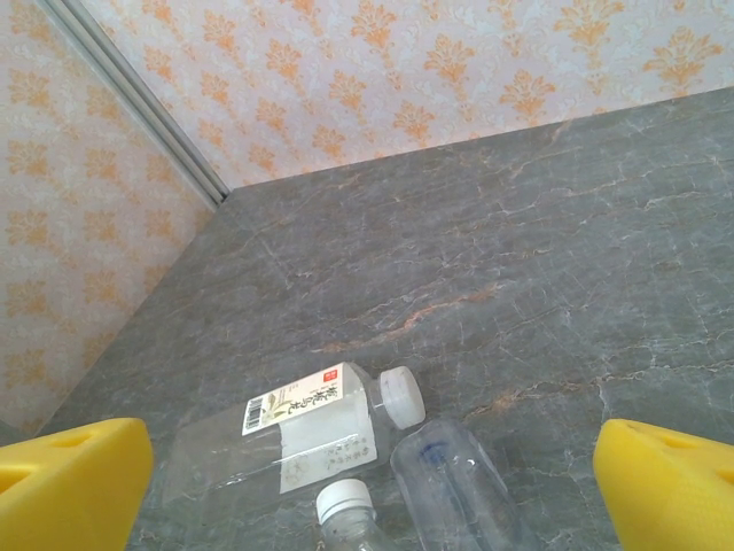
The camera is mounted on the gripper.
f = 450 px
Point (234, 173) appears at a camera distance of 79.3 cm.
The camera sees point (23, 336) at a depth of 59.6 cm.
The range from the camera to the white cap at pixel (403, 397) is 29.0 cm.
